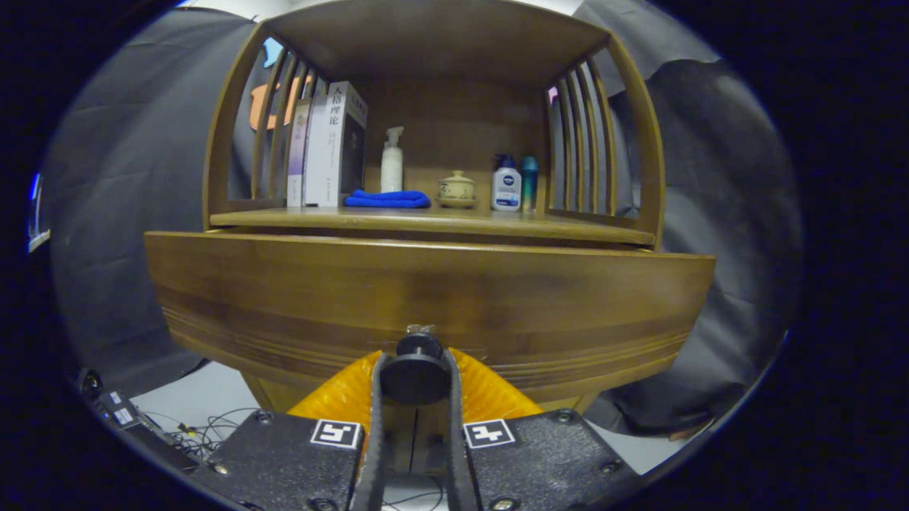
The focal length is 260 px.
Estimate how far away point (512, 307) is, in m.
0.14
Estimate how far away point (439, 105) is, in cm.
51.0
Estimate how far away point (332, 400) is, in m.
0.08
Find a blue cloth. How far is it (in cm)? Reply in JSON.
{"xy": [400, 198], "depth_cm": 42.6}
